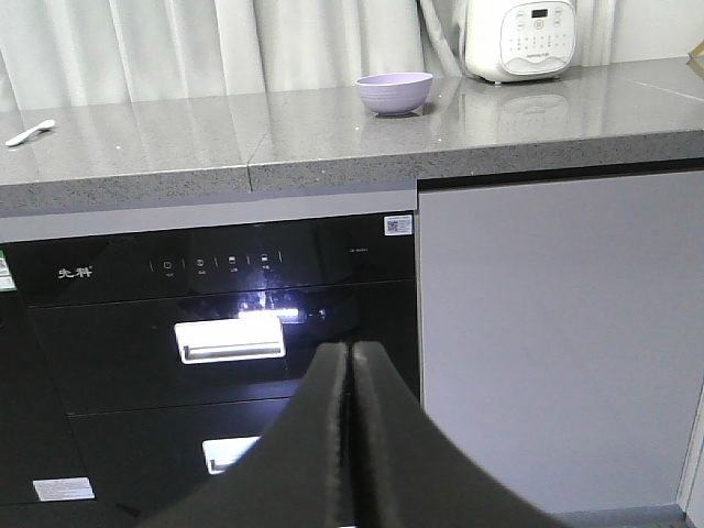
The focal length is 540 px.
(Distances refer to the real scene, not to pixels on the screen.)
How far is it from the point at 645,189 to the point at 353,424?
2.581 ft

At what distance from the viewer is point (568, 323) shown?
34.02 inches

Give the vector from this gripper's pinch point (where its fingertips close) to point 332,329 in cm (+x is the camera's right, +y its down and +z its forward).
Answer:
(-2.9, 9.9, 75.0)

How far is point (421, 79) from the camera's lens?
2.987ft

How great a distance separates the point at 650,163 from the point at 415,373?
0.467 meters

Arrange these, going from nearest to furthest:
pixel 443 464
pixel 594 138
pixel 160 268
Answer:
pixel 443 464 < pixel 594 138 < pixel 160 268

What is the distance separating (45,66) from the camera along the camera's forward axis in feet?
4.322

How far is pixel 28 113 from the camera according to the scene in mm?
1293

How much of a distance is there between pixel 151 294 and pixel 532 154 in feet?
1.918

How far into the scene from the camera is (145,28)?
1280 millimetres

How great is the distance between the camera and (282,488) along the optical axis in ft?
0.219

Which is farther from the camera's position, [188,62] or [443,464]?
[188,62]

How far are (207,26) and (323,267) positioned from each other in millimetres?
765

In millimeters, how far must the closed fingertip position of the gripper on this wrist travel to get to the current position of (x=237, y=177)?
653

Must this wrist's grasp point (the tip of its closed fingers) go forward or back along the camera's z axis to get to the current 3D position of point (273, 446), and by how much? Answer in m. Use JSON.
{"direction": "back", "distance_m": 0.042}

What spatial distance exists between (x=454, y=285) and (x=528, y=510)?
0.783 meters

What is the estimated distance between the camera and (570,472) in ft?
3.298

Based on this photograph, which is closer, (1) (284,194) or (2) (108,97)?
(1) (284,194)

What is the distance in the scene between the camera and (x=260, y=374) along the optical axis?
2.972 ft

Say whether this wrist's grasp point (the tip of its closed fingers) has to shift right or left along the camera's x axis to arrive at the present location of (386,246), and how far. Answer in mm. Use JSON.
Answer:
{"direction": "right", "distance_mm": 52}

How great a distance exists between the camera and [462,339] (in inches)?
34.53

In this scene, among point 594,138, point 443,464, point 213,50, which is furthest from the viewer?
point 213,50

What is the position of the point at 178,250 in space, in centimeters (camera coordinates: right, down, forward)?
(-25.1, 0.3, 80.7)

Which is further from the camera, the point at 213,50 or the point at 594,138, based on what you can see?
the point at 213,50

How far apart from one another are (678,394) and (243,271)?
0.740m

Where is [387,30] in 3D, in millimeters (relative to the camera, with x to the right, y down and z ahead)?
(85, -505, 1286)

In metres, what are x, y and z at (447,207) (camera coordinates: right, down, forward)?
(0.135, -0.057, 0.779)
